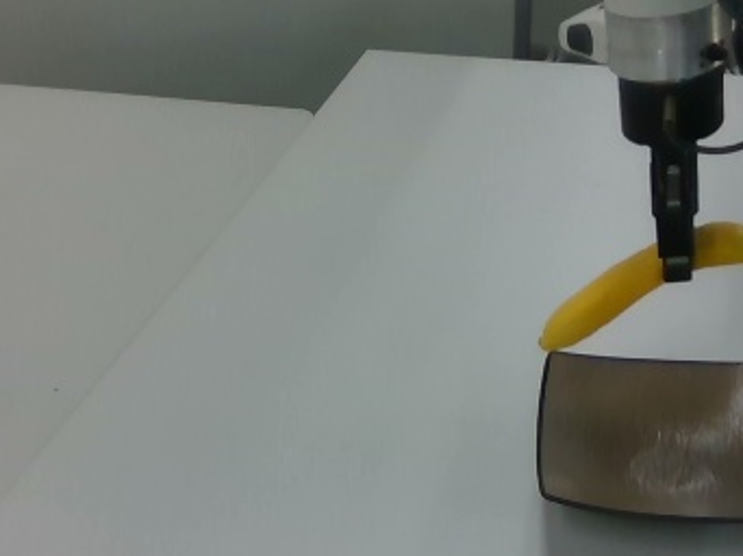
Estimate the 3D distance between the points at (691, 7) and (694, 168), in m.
0.134
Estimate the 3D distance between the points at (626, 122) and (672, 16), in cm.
9.6
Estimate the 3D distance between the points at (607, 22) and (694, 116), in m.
0.093
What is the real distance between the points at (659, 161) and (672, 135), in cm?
2.3
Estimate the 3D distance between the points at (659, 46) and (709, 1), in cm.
4.4
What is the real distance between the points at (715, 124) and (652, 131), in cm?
4.8
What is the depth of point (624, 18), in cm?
93.6
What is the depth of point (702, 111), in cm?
97.0
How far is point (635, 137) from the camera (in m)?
0.995
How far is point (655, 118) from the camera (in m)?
0.974
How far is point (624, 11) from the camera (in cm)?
93.5
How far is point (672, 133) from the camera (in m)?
0.976
